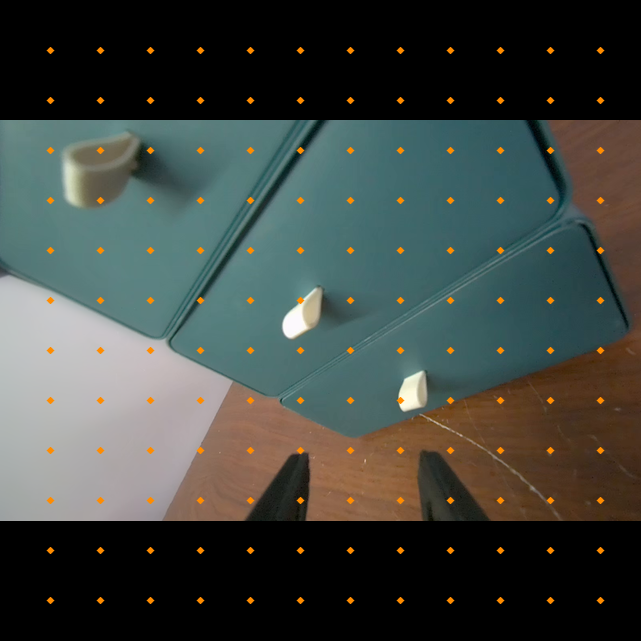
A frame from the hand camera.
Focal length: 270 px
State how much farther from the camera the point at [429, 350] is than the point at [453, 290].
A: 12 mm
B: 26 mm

B

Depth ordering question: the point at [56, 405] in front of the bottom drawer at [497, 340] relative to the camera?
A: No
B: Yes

A

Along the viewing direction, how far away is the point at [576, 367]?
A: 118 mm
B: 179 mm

A

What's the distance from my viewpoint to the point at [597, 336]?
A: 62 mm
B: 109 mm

B

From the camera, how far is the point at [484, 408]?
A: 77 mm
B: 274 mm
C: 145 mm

C

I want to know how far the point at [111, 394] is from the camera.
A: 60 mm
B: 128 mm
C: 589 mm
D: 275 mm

C

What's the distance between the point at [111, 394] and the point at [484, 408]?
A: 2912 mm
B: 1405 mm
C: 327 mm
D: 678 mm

D

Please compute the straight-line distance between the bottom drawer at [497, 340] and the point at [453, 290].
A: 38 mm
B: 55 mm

A

